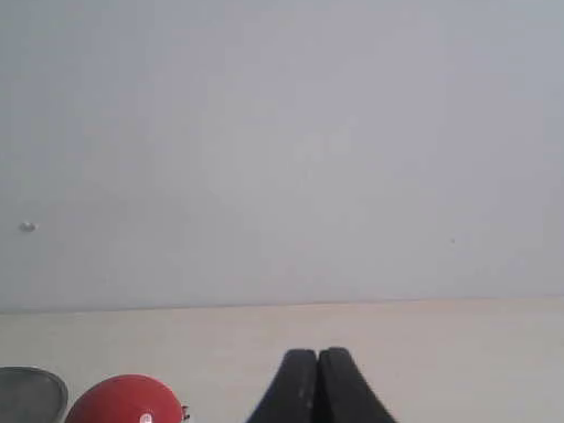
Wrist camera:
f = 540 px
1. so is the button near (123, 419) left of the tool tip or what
Yes.
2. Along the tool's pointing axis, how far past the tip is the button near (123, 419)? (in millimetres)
231 mm.
